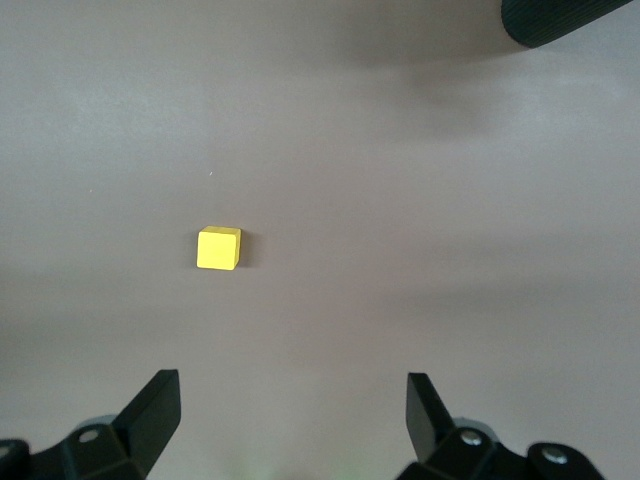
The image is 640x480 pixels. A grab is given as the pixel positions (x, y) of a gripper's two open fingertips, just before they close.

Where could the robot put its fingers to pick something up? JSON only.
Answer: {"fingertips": [[191, 240], [253, 251]]}

